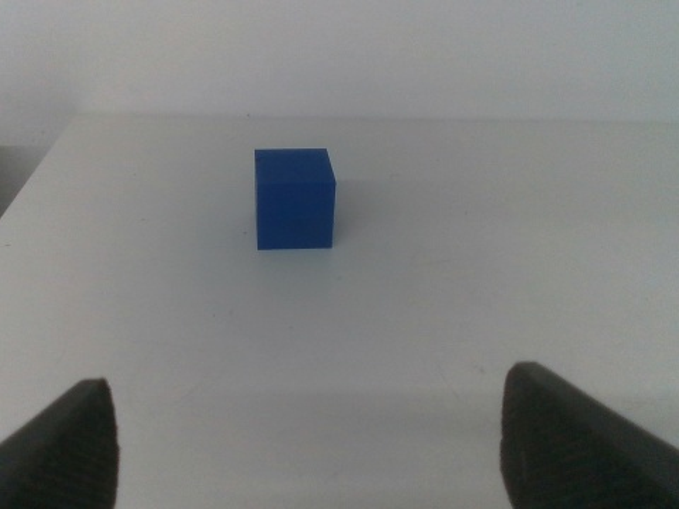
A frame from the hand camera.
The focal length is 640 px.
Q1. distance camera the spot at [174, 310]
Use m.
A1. Roughly 0.377 m.

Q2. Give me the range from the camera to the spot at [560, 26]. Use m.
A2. Roughly 0.595 m.

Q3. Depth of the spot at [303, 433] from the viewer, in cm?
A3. Roughly 30.5 cm.

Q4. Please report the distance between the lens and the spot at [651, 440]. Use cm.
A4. Roughly 8.9 cm.

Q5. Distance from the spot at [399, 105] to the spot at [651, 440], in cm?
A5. Roughly 56.4 cm.

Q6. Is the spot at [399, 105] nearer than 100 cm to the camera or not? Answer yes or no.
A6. Yes.

